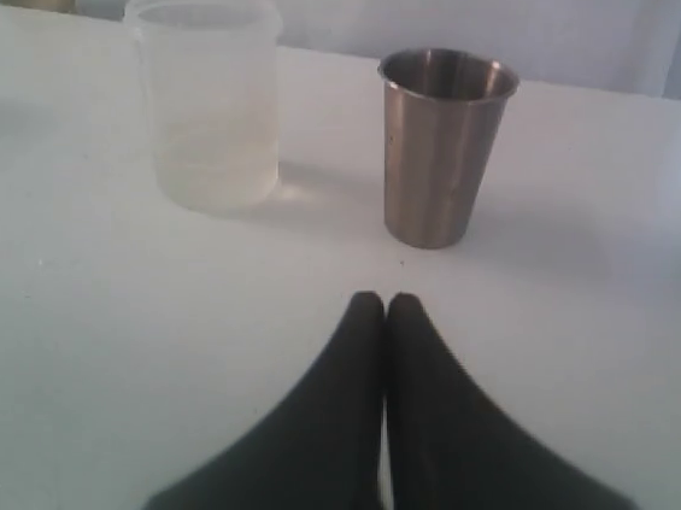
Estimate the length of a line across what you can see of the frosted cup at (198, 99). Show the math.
Actual size ≈ 8.6 cm
Endpoints: (146, 98), (276, 101)
Size in pixels = √((276 − 146)² + (101 − 98)²) = 130 px
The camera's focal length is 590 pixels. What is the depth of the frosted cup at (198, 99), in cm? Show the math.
Depth = focal length × actual size / size in pixels = 590 × 8.6 / 130 = 39.0 cm
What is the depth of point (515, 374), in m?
0.332
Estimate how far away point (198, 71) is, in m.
0.378
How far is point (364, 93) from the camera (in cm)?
65.9
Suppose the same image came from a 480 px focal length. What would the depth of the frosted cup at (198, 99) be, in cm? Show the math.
Depth = focal length × actual size / size in pixels = 480 × 8.6 / 130 = 31.8 cm
